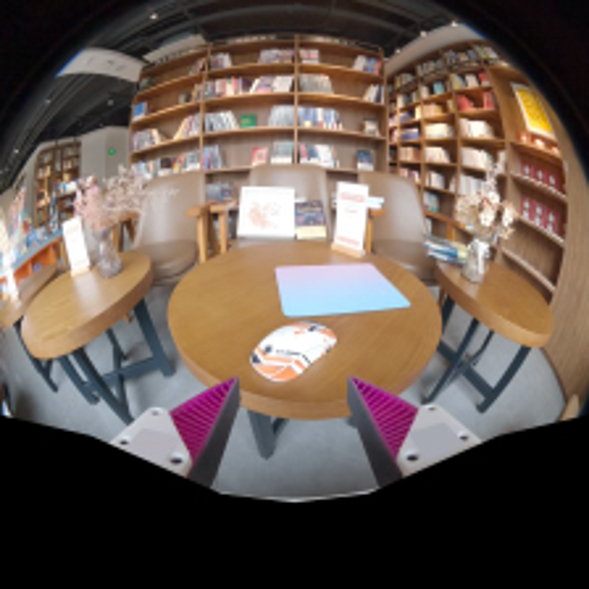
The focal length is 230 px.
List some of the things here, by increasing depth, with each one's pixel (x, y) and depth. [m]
white orange computer mouse: [290, 351]; 0.283 m
wooden side table: [216, 314]; 0.397 m
pink blue mouse pad: [332, 287]; 0.485 m
glass vase: [109, 264]; 0.502 m
glass vase: [477, 261]; 0.515 m
white sign stand: [351, 198]; 0.611 m
white framed picture: [264, 211]; 1.123 m
dark book: [308, 216]; 1.136 m
beige leather chair: [166, 232]; 1.139 m
beige leather chair: [308, 182]; 1.178 m
beige leather chair: [398, 235]; 1.242 m
dark book: [364, 159]; 1.871 m

